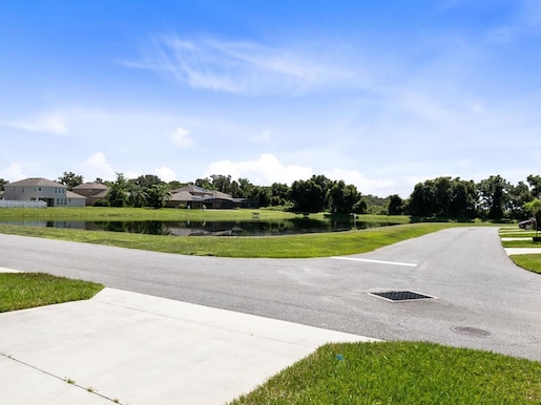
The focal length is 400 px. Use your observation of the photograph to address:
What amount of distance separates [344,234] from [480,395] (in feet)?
72.4

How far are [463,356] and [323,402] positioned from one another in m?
2.46

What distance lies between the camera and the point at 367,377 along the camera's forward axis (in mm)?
4446

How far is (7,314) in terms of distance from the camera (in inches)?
256

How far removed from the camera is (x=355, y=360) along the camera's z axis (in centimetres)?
497

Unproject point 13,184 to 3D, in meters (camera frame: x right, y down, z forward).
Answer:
(-50.98, -3.61, 76.22)

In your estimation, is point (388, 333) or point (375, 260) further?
point (375, 260)

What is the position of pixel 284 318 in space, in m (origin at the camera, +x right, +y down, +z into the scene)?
(0.24, 2.06, 7.08)

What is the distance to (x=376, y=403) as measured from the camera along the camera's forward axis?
3822 mm

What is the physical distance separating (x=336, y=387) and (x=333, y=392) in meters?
0.11

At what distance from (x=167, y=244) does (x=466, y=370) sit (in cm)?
1554

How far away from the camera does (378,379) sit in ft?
14.5

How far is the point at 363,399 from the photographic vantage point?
3.91 m

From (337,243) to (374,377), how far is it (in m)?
16.0

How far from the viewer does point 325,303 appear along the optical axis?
325 inches

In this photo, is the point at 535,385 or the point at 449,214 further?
the point at 449,214

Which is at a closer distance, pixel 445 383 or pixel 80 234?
pixel 445 383

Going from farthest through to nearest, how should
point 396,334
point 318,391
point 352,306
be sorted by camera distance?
point 352,306 > point 396,334 > point 318,391

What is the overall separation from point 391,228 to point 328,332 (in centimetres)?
3351

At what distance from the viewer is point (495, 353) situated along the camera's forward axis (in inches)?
220

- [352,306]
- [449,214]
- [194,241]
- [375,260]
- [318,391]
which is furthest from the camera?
[449,214]

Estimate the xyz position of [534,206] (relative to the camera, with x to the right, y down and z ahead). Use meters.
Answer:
(29.19, 0.46, 46.29)

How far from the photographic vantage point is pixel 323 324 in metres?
6.78
